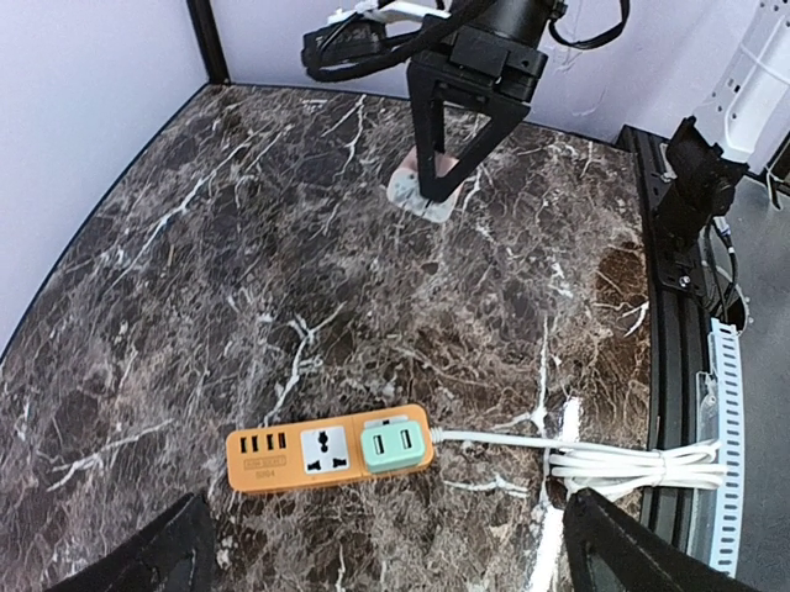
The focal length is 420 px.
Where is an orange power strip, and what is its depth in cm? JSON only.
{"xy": [316, 453], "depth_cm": 30.1}
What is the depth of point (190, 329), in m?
0.391
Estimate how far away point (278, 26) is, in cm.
59.2
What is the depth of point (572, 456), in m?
0.284
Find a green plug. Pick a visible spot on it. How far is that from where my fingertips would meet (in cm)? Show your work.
Where the fingertips would meet: at (395, 521), depth ≈ 9.2 cm
Green plug: at (393, 447), depth ≈ 26.0 cm
Forward = object depth − fingertip depth = 26.0 − 9.2 = 16.8 cm
Right of the fingertips ≈ 0.3 cm
Down from the fingertips ≈ 4.2 cm
Distance = √(forward² + right² + down²) = √(16.8² + 0.3² + 4.2²) = 17.3 cm
